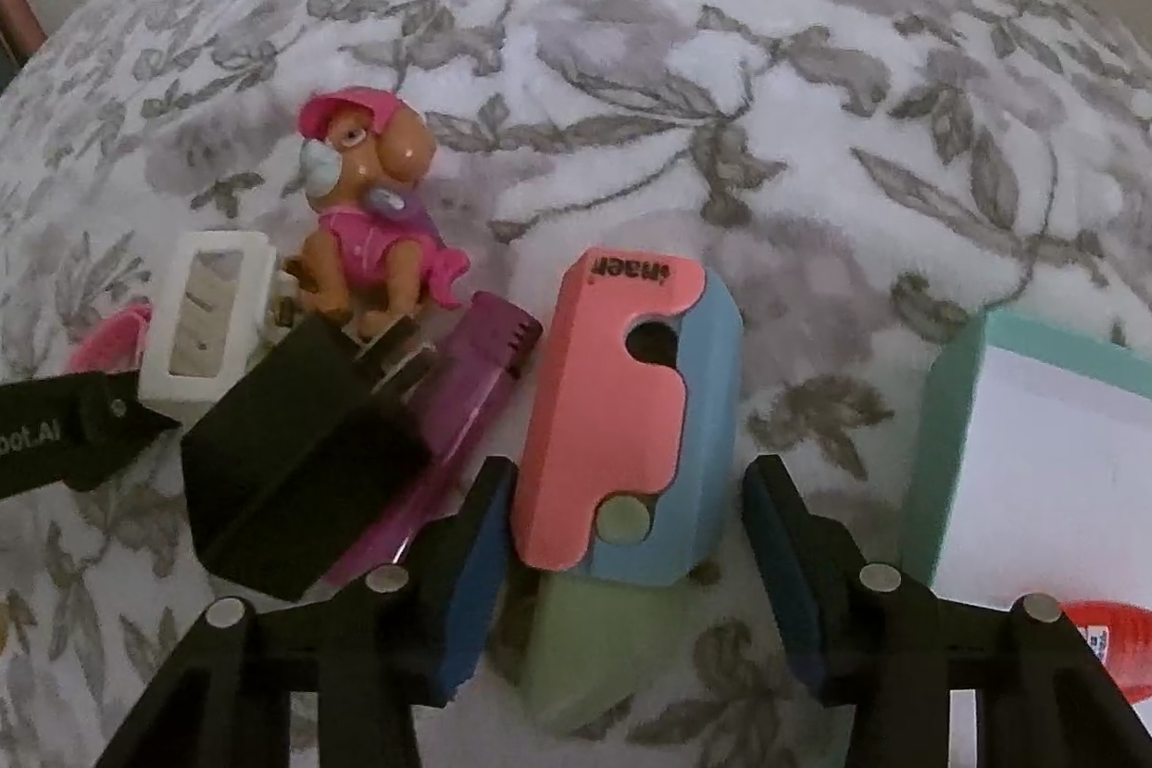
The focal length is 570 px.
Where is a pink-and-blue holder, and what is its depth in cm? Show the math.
Position in the image: (627, 409)
Edge pixels: (534, 401), (736, 434)
Apparent size = sqrt((736 - 534)**2 + (434 - 401)**2) = 205 px
True size ~ 4.2 cm
Distance = focal length * true size / apparent size = 570 * 4.2 / 205 = 11.7 cm
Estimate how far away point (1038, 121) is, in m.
0.171
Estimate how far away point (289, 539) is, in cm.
9.4
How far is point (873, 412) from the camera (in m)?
0.128
